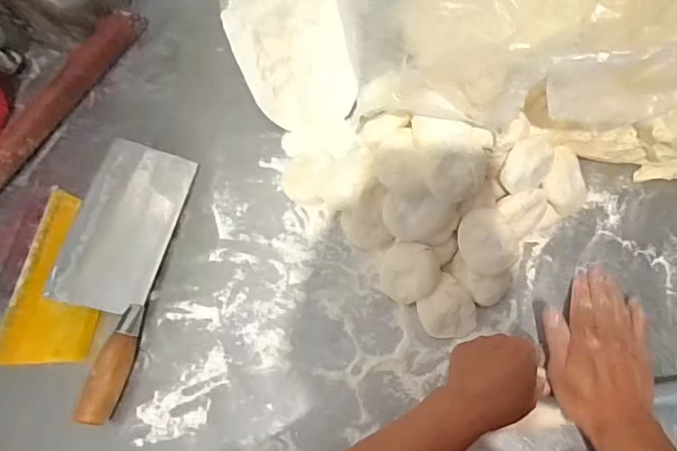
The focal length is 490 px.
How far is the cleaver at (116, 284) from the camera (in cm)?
50.2
